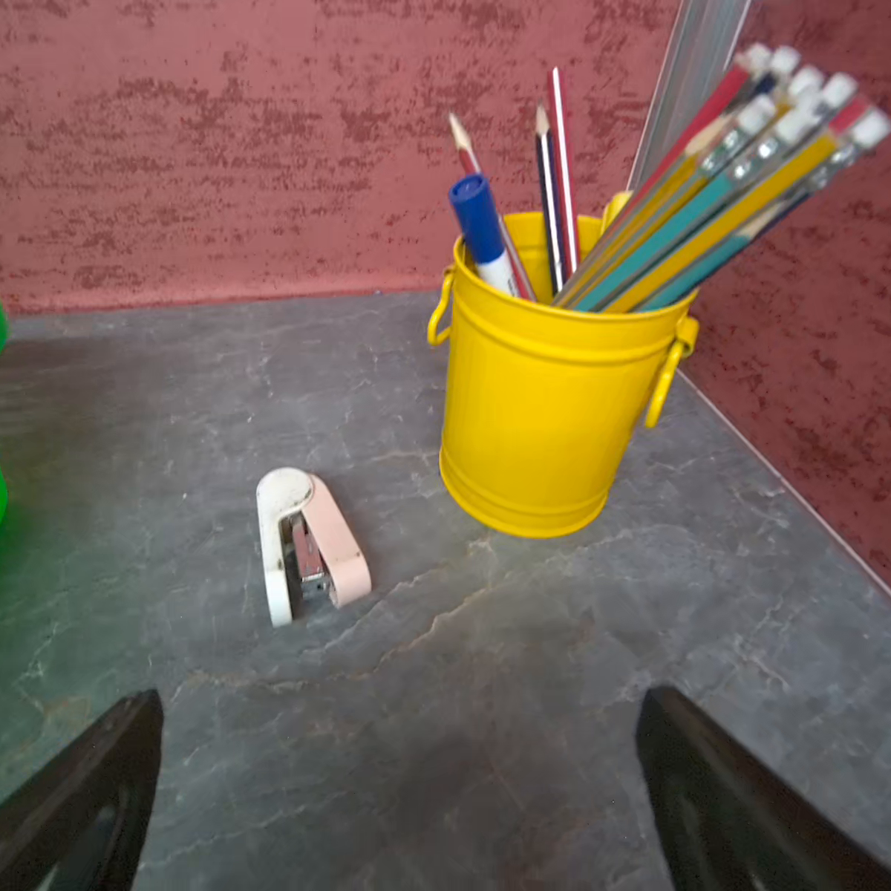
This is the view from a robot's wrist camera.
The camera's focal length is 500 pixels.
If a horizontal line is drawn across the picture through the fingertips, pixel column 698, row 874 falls below it.
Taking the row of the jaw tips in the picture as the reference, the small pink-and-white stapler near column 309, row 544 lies above it.
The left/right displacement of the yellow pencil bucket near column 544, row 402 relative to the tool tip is 6 centimetres right.
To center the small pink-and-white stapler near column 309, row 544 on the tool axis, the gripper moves 4 centimetres left and 5 centimetres down.
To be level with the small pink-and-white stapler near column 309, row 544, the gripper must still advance 11 centimetres.
